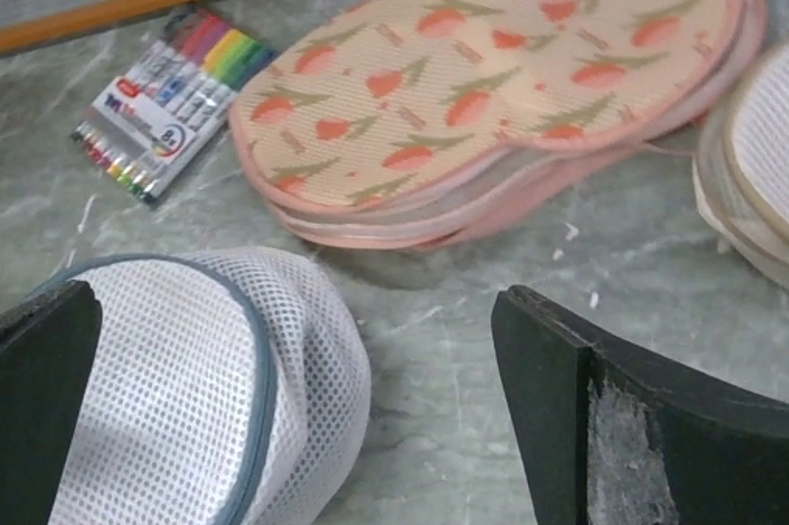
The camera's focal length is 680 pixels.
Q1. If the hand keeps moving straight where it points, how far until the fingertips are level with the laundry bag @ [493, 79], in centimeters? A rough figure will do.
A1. ~23 cm.

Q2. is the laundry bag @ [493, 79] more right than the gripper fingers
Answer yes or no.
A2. Yes.

